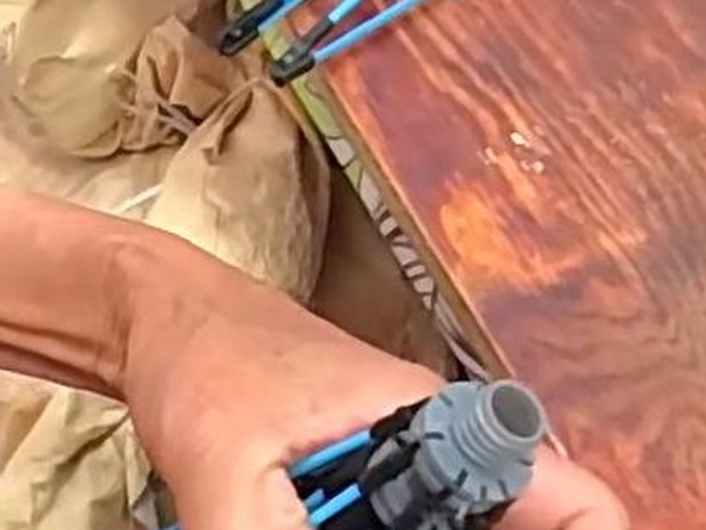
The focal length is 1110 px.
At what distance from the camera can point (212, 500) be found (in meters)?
0.22

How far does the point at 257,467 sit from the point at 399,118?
0.719 ft

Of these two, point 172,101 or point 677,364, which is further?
point 172,101

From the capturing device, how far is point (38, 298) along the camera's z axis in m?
0.30

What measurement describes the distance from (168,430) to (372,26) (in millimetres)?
252

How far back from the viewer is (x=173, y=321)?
0.26m

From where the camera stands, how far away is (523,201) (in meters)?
0.41

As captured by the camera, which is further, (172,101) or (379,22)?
(172,101)

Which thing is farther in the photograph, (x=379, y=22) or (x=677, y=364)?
(x=379, y=22)

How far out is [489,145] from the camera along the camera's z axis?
420 mm

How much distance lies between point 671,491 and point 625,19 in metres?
0.21

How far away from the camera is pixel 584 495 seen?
0.23m

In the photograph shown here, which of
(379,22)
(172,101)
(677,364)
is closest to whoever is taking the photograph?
(677,364)

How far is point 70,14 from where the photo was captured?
2.718 ft

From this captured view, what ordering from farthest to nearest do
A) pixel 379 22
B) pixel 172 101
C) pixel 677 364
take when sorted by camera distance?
pixel 172 101
pixel 379 22
pixel 677 364

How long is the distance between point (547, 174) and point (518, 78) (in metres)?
0.05

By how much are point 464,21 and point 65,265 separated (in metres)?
0.23

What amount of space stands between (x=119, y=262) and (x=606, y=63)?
0.789 feet

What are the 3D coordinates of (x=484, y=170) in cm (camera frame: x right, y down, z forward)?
(4.8, -3.5, 41.2)

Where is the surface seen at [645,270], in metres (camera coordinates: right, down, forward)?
(0.102, 0.002, 0.393)

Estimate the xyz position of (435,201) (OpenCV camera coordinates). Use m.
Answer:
(0.029, -0.023, 0.403)

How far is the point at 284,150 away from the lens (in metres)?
0.74

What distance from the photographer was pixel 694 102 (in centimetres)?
44.4
